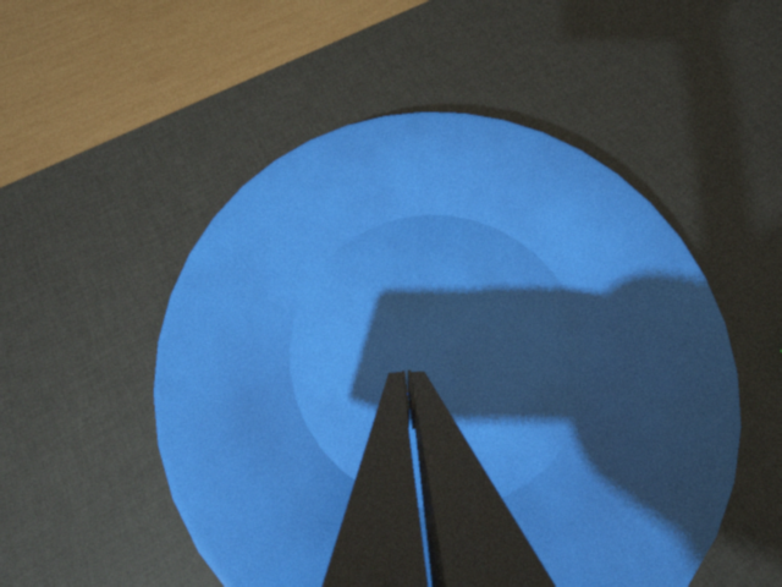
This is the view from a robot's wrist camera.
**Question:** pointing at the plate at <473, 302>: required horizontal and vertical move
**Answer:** Right: 0.035 m, up: 0.007 m.

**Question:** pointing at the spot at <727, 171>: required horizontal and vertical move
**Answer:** Right: 0.181 m, up: 0.056 m.

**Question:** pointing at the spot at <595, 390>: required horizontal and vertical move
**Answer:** Right: 0.083 m, down: 0.019 m.

